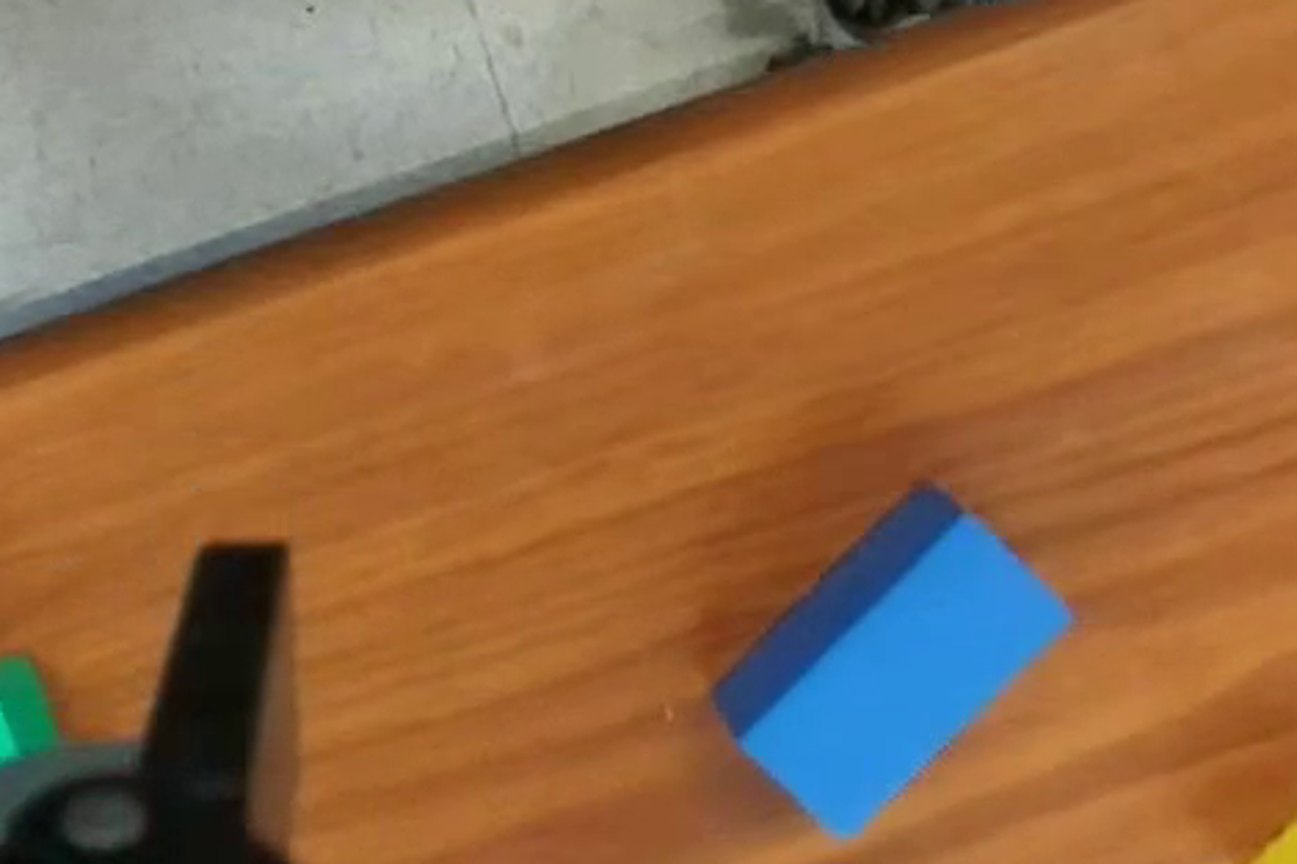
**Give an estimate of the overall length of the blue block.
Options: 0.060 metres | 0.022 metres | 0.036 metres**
0.060 metres

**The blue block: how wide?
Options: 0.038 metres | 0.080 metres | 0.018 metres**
0.038 metres

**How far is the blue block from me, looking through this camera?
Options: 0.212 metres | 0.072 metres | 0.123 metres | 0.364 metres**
0.364 metres

